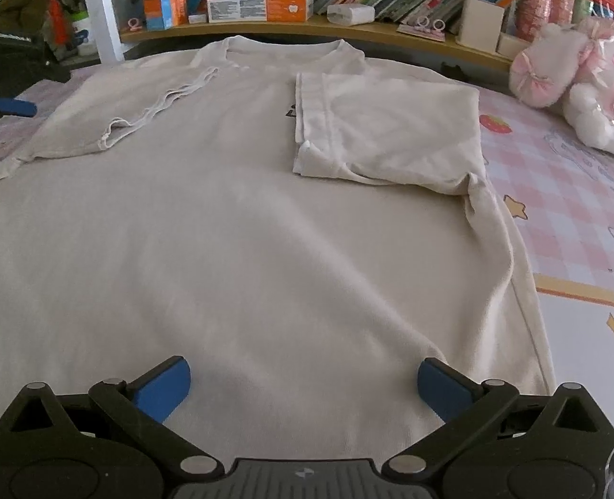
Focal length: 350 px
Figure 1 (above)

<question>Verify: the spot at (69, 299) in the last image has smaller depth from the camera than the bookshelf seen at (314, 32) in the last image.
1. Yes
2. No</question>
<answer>1. Yes</answer>
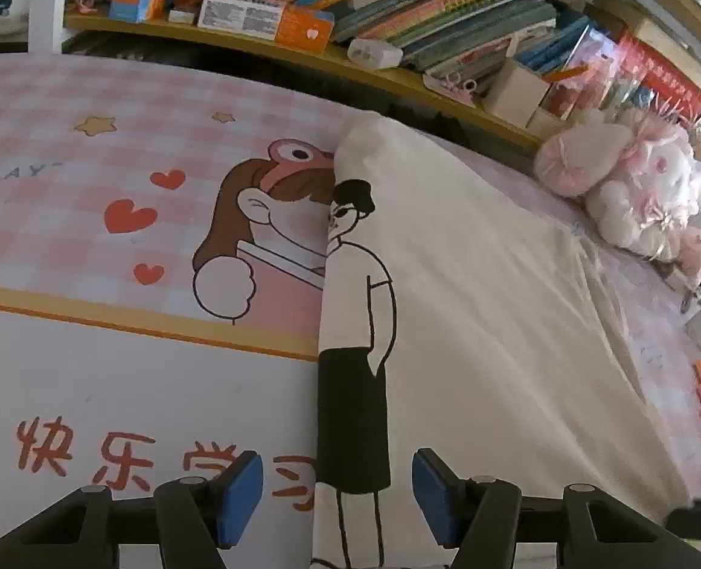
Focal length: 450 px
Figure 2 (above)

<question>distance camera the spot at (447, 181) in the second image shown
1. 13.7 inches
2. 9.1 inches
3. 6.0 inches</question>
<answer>1. 13.7 inches</answer>
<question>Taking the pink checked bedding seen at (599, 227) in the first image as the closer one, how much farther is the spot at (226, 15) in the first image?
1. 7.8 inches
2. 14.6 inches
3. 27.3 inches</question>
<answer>1. 7.8 inches</answer>
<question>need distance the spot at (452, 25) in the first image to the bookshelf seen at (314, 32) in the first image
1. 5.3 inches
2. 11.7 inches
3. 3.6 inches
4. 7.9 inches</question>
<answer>4. 7.9 inches</answer>
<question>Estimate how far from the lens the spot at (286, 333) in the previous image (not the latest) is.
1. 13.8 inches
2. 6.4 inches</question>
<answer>2. 6.4 inches</answer>
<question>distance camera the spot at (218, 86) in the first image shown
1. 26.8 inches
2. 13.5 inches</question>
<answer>2. 13.5 inches</answer>
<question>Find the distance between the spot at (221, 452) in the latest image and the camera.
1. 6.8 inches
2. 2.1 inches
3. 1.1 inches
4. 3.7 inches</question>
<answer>1. 6.8 inches</answer>
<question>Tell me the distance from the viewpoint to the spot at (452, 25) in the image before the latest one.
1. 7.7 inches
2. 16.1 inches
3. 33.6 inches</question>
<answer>2. 16.1 inches</answer>
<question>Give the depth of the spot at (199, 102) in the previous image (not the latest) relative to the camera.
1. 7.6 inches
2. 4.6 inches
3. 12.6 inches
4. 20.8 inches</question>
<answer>3. 12.6 inches</answer>
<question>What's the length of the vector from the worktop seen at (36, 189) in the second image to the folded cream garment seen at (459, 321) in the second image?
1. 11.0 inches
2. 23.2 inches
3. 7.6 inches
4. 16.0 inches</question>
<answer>1. 11.0 inches</answer>
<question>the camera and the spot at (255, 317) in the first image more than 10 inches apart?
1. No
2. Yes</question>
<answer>1. No</answer>
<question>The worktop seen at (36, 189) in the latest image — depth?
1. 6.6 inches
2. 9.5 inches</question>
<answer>2. 9.5 inches</answer>
